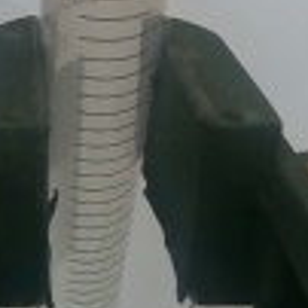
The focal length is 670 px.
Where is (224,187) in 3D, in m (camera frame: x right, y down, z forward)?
(0.007, 0.004, 0.075)

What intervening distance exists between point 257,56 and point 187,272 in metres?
0.223

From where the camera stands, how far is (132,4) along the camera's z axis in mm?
74

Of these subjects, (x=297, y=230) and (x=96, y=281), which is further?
(x=96, y=281)

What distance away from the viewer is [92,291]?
0.387ft

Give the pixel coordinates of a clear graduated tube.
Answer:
(101, 96)

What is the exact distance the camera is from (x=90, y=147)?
89 mm

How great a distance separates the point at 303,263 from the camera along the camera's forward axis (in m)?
0.067

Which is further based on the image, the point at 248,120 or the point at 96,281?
the point at 96,281

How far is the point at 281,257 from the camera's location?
0.075 metres

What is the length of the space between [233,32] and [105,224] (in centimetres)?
21.6

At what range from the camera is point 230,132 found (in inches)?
2.84

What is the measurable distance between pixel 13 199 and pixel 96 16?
0.074 feet

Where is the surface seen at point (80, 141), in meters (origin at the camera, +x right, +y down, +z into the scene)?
(-0.010, -0.002, 0.088)

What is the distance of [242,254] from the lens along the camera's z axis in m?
0.081

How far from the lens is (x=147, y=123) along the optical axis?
0.298 feet
